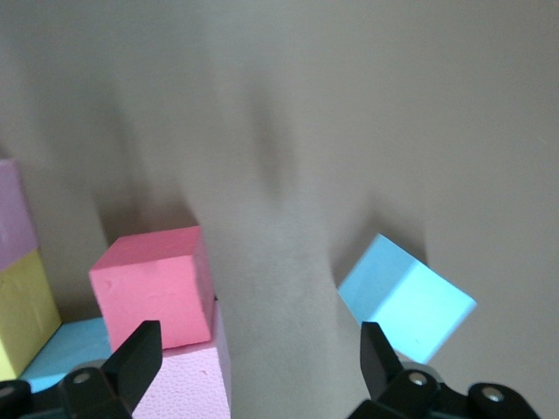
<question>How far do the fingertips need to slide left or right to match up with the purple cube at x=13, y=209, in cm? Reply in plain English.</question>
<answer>Centering the tool tip on the purple cube at x=13, y=209 calls for a sideways translation of 16.2 cm left.</answer>
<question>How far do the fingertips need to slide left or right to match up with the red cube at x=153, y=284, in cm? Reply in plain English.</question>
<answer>Centering the tool tip on the red cube at x=153, y=284 calls for a sideways translation of 6.5 cm left.</answer>
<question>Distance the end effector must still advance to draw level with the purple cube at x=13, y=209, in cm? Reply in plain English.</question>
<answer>Ignoring sideways offset, the purple cube at x=13, y=209 is ahead of the fingertips along the gripper's pointing direction by 5.6 cm.</answer>
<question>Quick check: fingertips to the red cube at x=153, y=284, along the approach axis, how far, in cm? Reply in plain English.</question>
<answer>The forward distance from the fingertips along the gripper's pointing direction to the red cube at x=153, y=284 is 3.4 cm.</answer>
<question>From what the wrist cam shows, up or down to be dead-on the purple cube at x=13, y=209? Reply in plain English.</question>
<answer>To be aimed dead at the purple cube at x=13, y=209, I should move in my camera view up.</answer>
